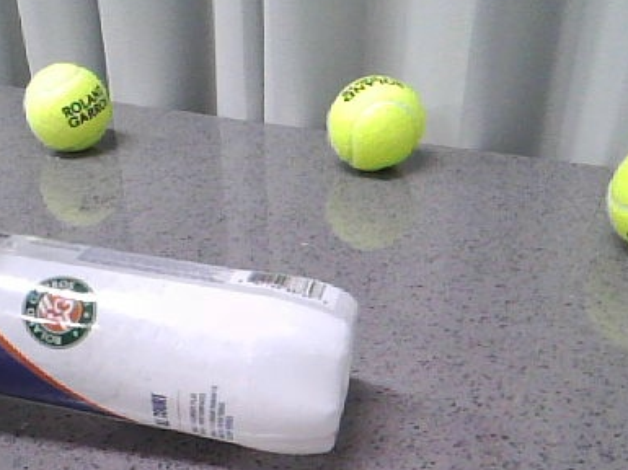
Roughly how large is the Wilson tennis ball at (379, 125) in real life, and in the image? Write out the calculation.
Physical size ≈ 6.9 cm
Endpoints: (335, 98), (415, 148)
Apparent size = √((415 - 335)² + (148 - 98)²) = 94 px
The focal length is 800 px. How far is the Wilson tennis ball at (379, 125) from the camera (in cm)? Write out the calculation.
Depth = focal length × physical size / apparent size = 800 × 6.9 / 94 = 58.7 cm
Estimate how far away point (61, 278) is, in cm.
31.9
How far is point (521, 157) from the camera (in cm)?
61.7
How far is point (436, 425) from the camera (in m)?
0.361
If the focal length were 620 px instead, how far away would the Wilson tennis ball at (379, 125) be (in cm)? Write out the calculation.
Depth = focal length × physical size / apparent size = 620 × 6.9 / 94 = 45.5 cm
